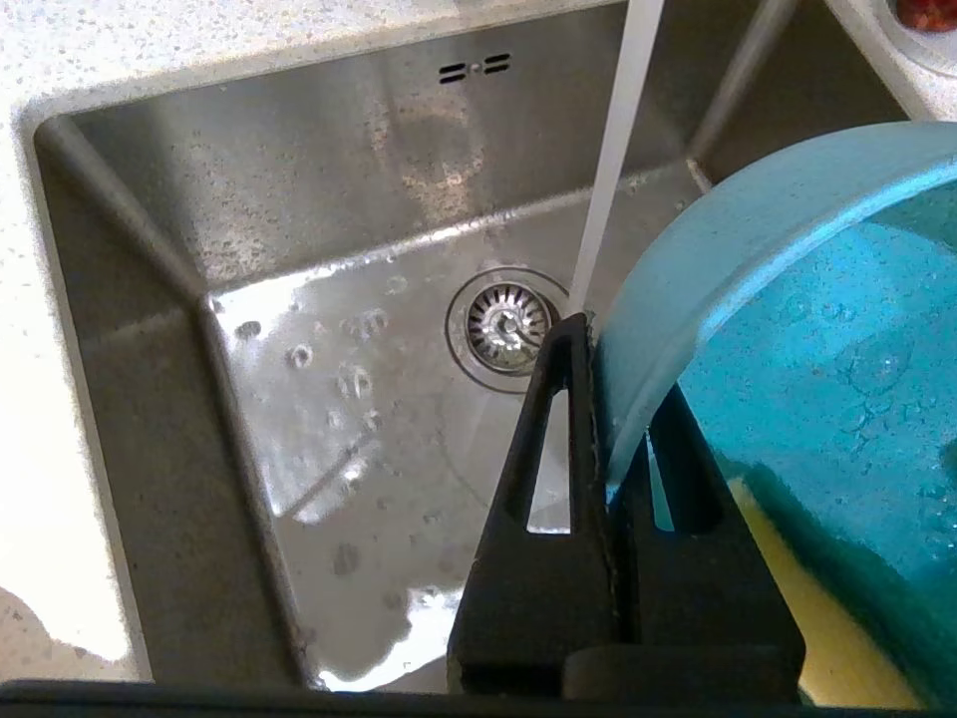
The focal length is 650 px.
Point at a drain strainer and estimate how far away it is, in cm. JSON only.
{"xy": [501, 315], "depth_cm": 56.1}
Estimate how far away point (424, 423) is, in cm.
52.3
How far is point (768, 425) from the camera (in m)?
0.189
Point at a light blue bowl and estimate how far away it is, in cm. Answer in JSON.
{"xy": [895, 305], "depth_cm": 17.3}
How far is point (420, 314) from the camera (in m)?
0.551
